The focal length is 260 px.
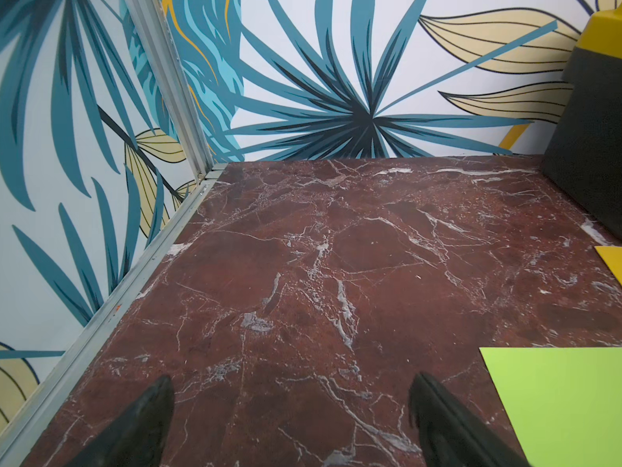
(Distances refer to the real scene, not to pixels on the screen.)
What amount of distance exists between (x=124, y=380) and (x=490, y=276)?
337 mm

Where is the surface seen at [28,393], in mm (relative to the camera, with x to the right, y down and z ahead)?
(-288, 153, 248)

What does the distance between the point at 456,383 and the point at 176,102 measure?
50.1 centimetres

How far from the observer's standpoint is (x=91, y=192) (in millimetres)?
306

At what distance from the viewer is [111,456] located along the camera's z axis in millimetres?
60

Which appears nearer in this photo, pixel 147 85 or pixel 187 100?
pixel 147 85

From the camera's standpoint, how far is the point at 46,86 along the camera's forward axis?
0.833ft

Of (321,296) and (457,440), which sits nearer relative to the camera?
(457,440)

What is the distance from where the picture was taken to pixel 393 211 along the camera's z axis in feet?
1.112

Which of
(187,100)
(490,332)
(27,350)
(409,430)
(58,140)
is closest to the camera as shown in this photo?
(409,430)

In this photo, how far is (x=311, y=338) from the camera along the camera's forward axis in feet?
0.751

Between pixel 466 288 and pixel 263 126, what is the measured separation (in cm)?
37.7

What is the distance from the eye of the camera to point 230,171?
1.466 feet

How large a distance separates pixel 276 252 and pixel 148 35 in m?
0.357

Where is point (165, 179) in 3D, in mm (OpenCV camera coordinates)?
(-249, -86, 434)

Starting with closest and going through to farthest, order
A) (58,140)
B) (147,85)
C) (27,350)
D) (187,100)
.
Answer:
(27,350), (58,140), (147,85), (187,100)

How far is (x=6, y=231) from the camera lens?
8.91 inches

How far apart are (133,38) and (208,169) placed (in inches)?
8.32

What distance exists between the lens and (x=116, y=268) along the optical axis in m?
0.345

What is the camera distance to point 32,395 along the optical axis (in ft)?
0.809

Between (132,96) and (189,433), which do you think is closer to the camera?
(189,433)

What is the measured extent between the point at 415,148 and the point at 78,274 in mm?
502

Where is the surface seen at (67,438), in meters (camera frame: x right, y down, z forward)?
(-0.181, 0.143, 0.184)
